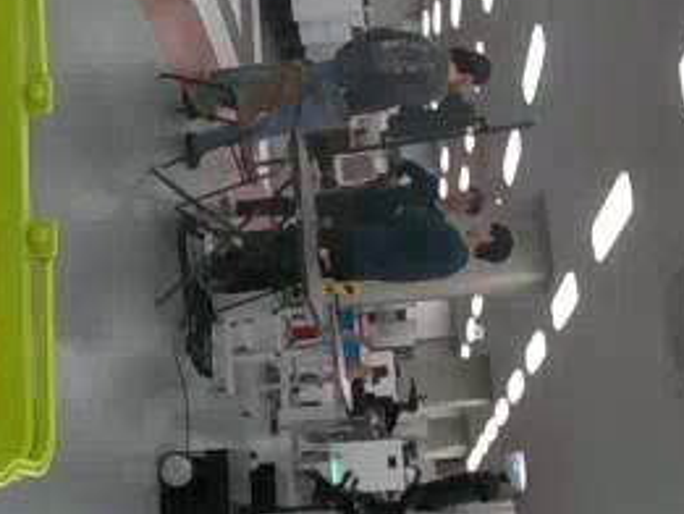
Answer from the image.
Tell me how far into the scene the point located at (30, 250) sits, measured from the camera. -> Approximately 0.55 m.
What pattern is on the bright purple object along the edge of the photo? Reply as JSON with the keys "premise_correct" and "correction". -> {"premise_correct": false, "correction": "The object along the edge is yellow-green, not purple, and it looks plain."}
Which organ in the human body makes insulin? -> The pancreas
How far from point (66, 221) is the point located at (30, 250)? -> The distance is about 3.17 m.
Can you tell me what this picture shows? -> It is a blurry, sideways view of a large room with rows of bright ceiling lights, where several people in dark tops are gathered around a table near equipment, with a yellow-green object at the edge of the view.
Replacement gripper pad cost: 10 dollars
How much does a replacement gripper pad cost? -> 10 dollars
